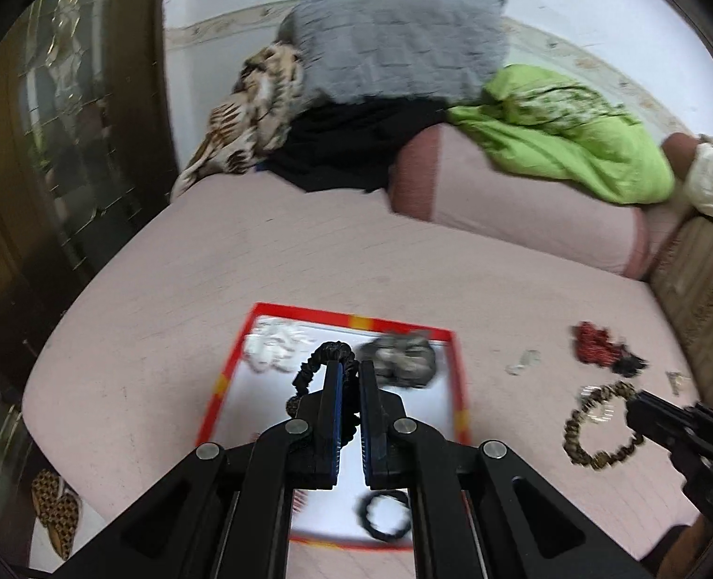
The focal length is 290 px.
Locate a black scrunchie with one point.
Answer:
[323, 356]

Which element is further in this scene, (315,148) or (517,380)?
(315,148)

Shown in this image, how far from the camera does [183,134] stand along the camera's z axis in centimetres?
87.7

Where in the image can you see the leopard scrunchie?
(593, 434)

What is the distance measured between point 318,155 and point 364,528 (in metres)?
0.722

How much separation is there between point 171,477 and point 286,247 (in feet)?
1.572

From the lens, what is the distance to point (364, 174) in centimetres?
68.7

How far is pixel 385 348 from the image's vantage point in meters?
0.287

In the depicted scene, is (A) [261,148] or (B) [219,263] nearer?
(B) [219,263]

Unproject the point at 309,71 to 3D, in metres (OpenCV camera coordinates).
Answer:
(-0.117, -0.556, 0.576)

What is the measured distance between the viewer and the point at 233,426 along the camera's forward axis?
26.3cm

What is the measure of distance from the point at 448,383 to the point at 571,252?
56.8 cm

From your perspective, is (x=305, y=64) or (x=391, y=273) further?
(x=305, y=64)

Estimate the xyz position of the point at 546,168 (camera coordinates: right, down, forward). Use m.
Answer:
(0.440, -0.282, 0.520)

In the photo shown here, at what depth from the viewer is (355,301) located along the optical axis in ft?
1.409

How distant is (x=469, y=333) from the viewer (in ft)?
1.317

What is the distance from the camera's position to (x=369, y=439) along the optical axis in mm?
75

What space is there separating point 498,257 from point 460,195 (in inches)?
6.68

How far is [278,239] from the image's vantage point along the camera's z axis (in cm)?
52.4
